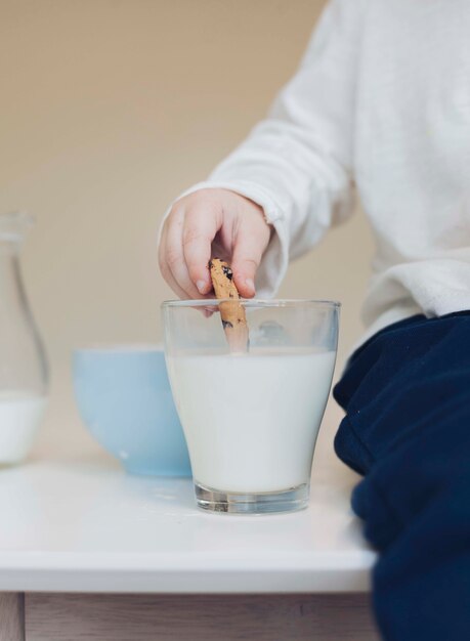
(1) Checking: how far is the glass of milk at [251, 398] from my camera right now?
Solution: 60.4 cm.
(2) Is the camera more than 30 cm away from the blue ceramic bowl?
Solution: Yes.
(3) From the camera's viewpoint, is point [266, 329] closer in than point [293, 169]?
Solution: Yes.
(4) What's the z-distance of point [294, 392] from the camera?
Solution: 61.2 cm.
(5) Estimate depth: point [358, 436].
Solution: 62.2 cm.
